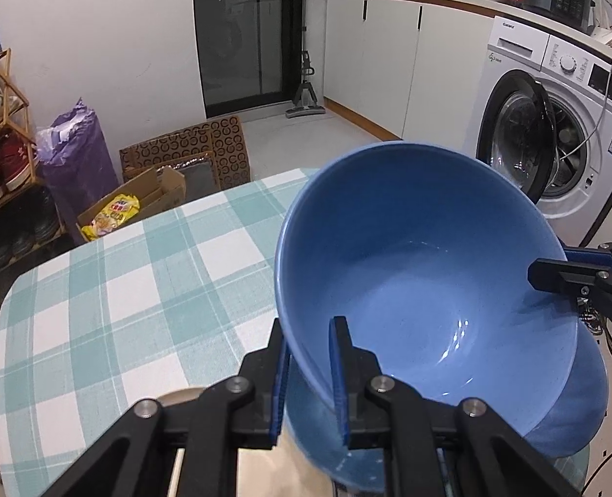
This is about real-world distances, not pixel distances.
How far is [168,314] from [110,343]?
0.289ft

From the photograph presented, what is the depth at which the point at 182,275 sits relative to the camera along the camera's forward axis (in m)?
0.380

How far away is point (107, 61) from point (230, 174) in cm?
67.5

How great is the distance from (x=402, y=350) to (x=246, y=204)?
369mm

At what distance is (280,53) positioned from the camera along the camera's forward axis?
1.613 meters

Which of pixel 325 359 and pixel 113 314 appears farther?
pixel 113 314

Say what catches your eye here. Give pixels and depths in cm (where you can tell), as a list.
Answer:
- teal checked cloth (117, 291): 35.6 cm
- washing machine (557, 129)
- shoe rack (5, 199)
- large blue bowl (411, 266): 19.9 cm
- beige plate (274, 486): 20.3 cm

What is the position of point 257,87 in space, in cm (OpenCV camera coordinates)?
(-31.4, -103.6, 171.5)

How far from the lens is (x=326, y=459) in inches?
6.43

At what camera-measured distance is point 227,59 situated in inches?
58.49

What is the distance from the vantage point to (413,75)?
1.200 meters

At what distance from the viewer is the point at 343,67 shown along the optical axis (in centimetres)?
160.9

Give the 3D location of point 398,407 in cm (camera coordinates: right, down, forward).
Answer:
(2.4, 4.1, 6.7)

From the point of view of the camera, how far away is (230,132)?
109.9cm

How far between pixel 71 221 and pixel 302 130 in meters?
1.362

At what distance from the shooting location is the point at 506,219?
16.3cm

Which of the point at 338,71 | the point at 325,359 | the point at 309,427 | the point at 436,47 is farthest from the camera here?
the point at 338,71
